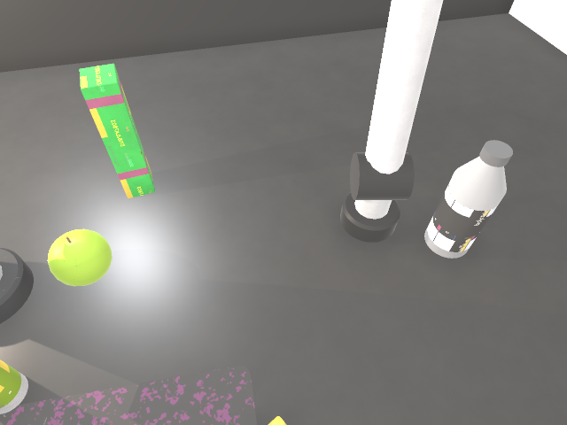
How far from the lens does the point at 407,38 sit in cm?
37.9

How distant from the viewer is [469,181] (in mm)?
453

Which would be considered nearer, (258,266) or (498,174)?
(498,174)

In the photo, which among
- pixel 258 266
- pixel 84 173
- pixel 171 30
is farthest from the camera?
pixel 171 30

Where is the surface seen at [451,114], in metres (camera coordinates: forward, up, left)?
(0.752, 0.187, -0.320)

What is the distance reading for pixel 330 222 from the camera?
580 millimetres

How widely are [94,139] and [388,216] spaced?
51.6 centimetres

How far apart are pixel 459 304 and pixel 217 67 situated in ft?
2.163

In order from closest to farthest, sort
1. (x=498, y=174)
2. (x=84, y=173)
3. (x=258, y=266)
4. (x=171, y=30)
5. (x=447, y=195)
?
(x=498, y=174), (x=447, y=195), (x=258, y=266), (x=84, y=173), (x=171, y=30)

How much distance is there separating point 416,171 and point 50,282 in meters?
0.564

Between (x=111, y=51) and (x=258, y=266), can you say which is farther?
(x=111, y=51)

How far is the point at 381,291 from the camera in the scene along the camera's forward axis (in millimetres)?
509

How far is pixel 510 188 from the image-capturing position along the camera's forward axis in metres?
0.630

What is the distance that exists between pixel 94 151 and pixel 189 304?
346 mm

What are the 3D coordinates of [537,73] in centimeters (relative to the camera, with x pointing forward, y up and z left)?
(84.9, 29.9, -54.7)

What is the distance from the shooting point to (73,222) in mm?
572

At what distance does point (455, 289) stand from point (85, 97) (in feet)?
1.696

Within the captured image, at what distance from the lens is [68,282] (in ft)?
1.549

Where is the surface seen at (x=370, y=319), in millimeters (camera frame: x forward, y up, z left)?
(484, -131, -107)

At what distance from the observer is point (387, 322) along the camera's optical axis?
0.482 meters

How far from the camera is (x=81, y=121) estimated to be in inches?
28.38

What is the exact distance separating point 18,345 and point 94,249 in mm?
137
